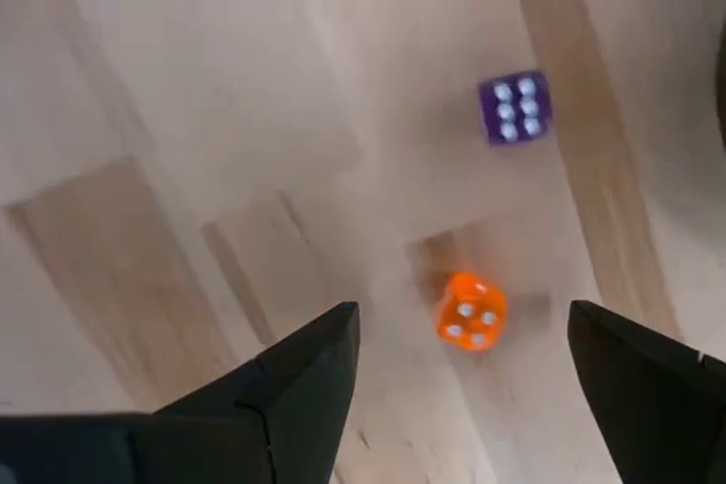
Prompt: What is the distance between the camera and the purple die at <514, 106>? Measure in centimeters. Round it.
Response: Roughly 10 cm.

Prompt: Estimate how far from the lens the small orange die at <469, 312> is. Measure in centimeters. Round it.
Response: Roughly 11 cm.

